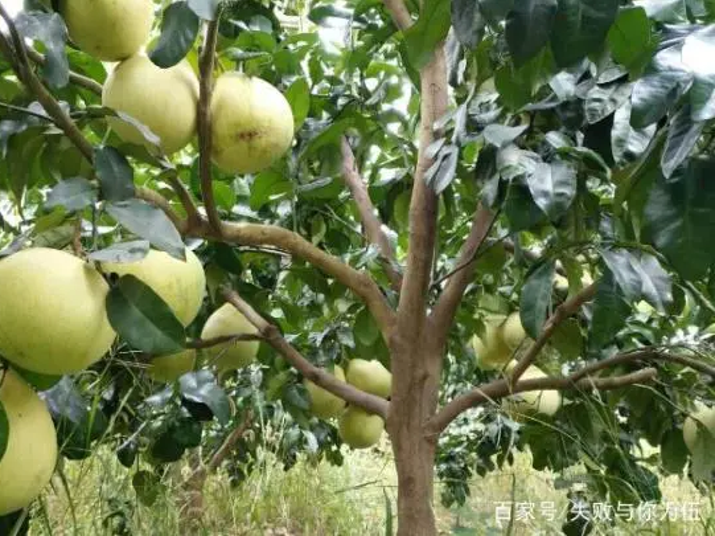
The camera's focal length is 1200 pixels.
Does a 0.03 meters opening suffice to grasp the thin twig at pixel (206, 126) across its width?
Yes
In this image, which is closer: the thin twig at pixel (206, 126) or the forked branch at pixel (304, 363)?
The thin twig
